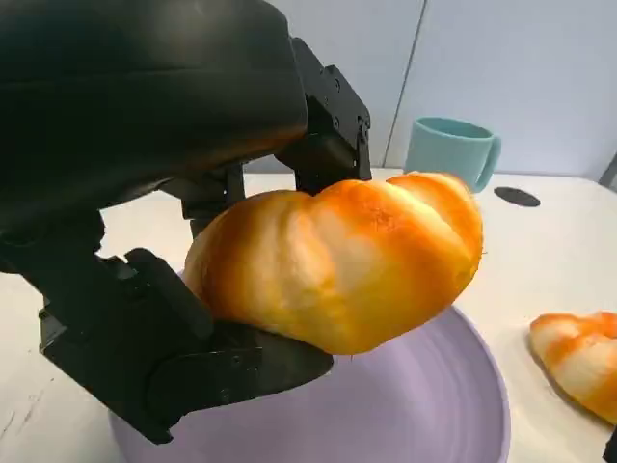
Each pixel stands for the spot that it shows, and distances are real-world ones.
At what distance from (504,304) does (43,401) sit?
30.6 centimetres

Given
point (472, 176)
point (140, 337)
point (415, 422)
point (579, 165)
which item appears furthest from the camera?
point (579, 165)

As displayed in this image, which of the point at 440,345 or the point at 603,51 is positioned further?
the point at 603,51

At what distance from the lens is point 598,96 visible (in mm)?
475

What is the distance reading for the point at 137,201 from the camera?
365mm

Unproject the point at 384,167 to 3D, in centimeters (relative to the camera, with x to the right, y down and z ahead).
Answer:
(9.2, -8.6, 49.8)

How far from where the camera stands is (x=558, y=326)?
0.790ft

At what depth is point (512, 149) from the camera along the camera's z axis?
1.676 feet

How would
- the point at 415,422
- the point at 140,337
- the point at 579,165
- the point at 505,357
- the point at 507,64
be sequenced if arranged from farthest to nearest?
the point at 579,165 → the point at 507,64 → the point at 505,357 → the point at 415,422 → the point at 140,337

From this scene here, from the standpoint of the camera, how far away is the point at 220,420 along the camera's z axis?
0.618 feet

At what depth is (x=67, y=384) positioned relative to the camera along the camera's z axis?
0.649ft

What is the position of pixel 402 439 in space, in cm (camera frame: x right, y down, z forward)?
(4.5, 10.5, 19.0)

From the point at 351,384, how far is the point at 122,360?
161mm

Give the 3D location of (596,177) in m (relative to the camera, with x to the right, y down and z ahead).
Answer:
(0.419, -0.082, 0.557)

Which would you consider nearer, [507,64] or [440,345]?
[440,345]

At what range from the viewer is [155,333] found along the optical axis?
8.1cm

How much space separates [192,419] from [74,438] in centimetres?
5.3

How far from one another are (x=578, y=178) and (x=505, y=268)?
0.327m

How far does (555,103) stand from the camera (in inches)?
18.63

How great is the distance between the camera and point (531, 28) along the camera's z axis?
16.28 inches

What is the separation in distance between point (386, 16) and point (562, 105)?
26.4 centimetres

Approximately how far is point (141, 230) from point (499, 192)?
41.9 cm

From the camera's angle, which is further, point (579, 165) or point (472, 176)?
point (579, 165)
